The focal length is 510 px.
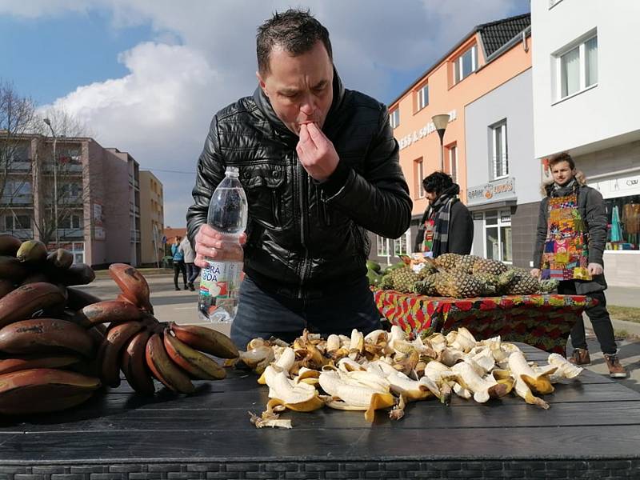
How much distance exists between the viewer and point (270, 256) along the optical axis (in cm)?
229

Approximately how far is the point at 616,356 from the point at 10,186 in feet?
129

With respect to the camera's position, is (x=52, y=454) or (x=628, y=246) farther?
(x=628, y=246)

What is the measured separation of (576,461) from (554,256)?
470 centimetres

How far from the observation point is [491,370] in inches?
56.6

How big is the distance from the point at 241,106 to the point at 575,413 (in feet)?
5.87

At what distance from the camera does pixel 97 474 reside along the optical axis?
3.18ft

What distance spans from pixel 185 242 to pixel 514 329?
1222 centimetres

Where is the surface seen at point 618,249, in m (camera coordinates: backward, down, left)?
(-13.80, 0.25, -8.06)

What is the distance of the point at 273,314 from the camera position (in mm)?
2424

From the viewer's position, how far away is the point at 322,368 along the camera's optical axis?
1529 mm

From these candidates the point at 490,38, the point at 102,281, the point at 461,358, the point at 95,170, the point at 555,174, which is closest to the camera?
the point at 461,358

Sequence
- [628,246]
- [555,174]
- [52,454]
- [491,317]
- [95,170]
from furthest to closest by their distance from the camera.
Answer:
1. [95,170]
2. [628,246]
3. [555,174]
4. [491,317]
5. [52,454]

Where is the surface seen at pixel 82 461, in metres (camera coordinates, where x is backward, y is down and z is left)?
(-0.98, 0.42, 0.45)

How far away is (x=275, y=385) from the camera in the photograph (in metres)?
1.30

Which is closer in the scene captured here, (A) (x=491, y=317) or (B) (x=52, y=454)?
(B) (x=52, y=454)

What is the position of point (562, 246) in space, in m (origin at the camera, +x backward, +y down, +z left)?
(-5.18, 0.06, -2.46)

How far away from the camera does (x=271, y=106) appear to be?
2.12 metres

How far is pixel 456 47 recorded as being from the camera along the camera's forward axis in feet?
68.1

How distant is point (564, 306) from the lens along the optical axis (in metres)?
3.72

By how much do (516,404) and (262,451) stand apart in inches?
25.8

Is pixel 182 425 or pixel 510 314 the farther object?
pixel 510 314

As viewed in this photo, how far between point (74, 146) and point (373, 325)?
144 ft
